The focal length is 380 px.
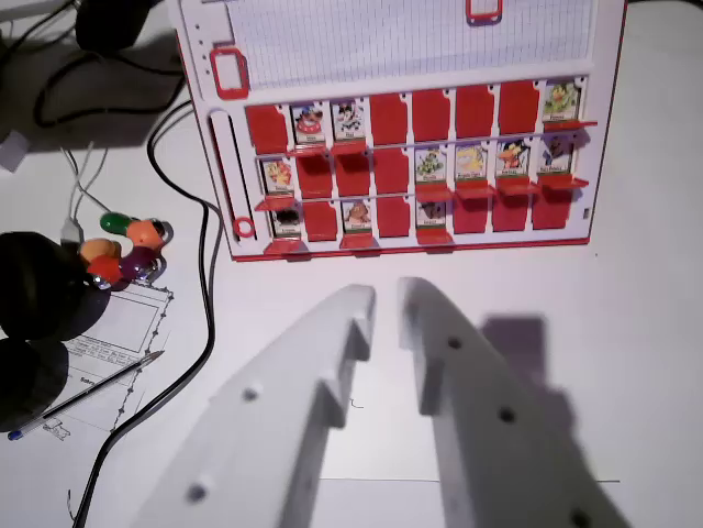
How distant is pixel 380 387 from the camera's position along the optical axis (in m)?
0.30

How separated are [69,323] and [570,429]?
0.43 m

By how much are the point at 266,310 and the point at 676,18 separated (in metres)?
0.53

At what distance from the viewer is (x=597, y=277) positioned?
0.31 m

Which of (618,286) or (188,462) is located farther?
(618,286)

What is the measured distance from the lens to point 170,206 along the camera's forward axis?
0.39 meters

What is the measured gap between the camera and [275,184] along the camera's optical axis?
1.039ft

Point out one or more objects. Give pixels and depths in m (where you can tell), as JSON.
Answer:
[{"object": "small multicoloured toy", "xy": [130, 249], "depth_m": 0.371}, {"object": "printed sheet", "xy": [110, 352], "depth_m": 0.337}, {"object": "black cable", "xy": [205, 286]}, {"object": "pen", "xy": [87, 393], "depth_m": 0.325}, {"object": "bare white table", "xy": [648, 330], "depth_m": 0.293}, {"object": "red-and-white guessing-game board", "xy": [406, 165], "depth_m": 0.303}]

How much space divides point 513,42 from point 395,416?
283 millimetres

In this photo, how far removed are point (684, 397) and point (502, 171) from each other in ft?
0.69

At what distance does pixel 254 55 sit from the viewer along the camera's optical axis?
0.28m

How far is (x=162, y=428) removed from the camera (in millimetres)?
307

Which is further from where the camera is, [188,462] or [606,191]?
[606,191]

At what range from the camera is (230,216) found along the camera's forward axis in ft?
1.08

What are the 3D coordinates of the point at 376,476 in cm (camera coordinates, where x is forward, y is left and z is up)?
(27.8, -1.7, -16.6)

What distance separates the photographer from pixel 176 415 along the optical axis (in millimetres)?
310

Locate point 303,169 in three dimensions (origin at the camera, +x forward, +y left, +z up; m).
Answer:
(0.308, 0.040, 0.065)

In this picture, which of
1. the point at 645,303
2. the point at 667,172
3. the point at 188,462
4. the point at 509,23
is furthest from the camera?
the point at 667,172
